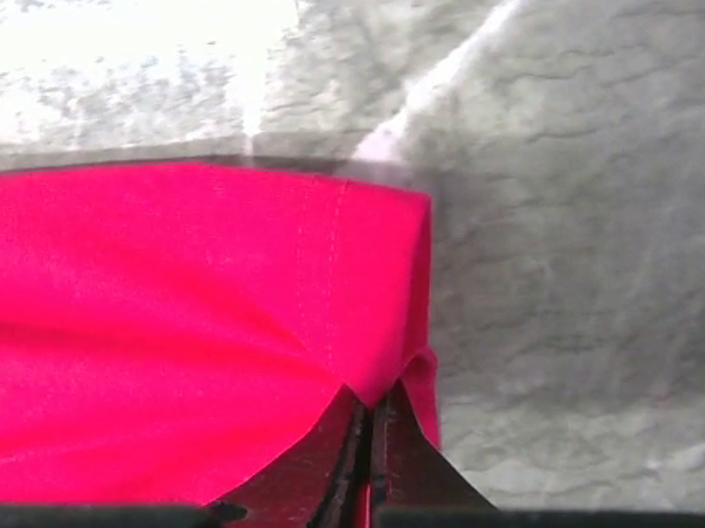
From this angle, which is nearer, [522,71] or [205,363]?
[522,71]

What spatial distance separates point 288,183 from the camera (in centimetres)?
13.7

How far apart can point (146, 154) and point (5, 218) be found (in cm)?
3.4

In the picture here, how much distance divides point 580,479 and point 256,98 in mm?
118

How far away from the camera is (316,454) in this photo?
0.314 feet

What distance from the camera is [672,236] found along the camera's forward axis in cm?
13.3

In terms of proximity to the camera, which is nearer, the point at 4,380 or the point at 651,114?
the point at 651,114

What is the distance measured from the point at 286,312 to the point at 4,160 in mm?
69

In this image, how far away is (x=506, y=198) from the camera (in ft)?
0.443

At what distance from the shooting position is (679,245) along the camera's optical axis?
133 mm

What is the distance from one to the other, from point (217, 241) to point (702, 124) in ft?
0.333

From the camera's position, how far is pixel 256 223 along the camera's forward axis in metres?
0.139

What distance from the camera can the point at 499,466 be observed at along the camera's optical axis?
15.9cm

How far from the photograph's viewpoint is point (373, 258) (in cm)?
13.6

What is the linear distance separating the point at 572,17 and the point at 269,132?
63mm

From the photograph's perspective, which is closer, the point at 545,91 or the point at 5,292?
the point at 545,91

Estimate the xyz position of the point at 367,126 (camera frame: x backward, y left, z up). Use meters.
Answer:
(-0.133, -0.003, 0.028)

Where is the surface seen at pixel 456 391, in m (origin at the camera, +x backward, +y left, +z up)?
(-0.153, -0.025, -0.031)

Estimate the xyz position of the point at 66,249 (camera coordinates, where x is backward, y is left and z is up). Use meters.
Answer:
(-0.145, 0.062, 0.003)

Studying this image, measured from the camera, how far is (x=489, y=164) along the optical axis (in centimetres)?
13.3

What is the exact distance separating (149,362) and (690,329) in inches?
4.85
